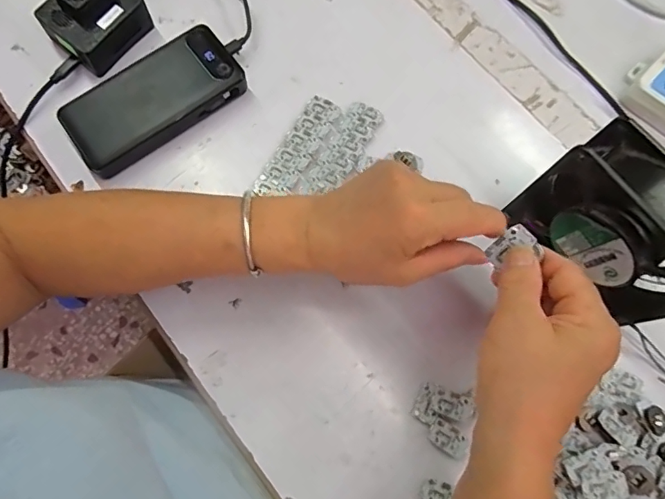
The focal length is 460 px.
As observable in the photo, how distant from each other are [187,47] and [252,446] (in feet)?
1.128

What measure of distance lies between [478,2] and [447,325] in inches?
12.67

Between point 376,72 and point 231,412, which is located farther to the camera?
point 376,72

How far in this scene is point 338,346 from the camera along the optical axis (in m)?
0.366

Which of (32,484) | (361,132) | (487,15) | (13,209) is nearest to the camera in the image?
(32,484)

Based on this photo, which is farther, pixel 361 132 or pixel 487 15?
pixel 487 15

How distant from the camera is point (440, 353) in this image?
1.180 ft

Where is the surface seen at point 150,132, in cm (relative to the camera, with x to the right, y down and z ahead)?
(-15.5, -9.9, 38.2)

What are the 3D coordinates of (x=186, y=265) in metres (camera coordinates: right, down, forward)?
(-0.097, 0.011, 0.295)

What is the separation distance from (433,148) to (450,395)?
211mm

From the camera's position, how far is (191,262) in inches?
11.57

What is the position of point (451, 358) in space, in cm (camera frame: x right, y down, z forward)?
(8.9, 8.4, 35.8)

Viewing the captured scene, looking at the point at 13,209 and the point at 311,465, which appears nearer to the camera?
the point at 13,209

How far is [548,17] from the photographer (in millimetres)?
470

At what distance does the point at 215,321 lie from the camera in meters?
0.365

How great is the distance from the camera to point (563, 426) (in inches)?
9.97

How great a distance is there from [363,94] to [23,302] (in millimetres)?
325

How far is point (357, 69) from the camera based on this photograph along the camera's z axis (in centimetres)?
44.2

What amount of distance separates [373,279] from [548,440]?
0.130 metres

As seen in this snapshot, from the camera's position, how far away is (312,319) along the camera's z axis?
0.370 metres

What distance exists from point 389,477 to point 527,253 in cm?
18.8

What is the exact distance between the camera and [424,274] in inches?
11.94

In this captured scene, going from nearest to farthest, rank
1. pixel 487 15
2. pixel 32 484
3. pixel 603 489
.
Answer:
pixel 32 484, pixel 603 489, pixel 487 15
